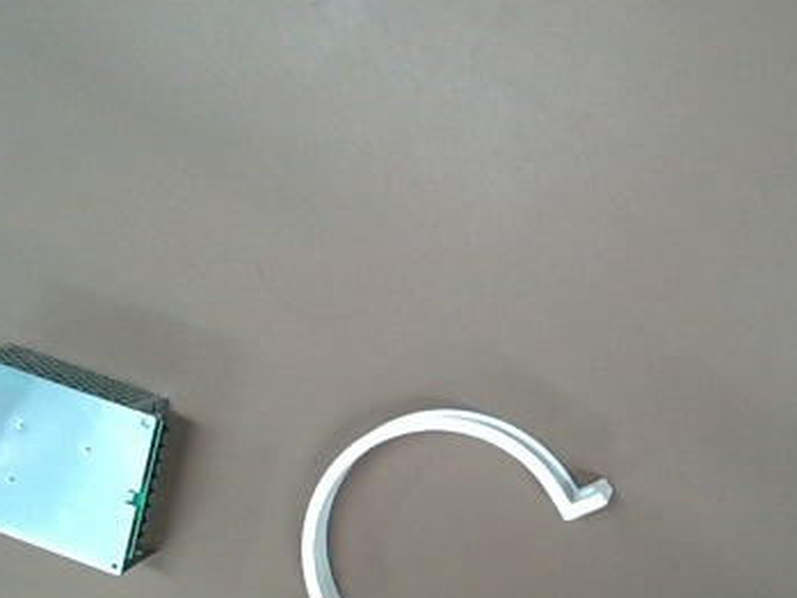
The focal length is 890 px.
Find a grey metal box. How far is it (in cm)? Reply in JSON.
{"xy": [49, 446], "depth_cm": 50.2}
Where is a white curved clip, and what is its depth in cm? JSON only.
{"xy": [572, 498], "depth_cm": 48.3}
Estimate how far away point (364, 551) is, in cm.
52.3
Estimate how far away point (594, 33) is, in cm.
46.9
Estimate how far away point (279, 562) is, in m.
0.532
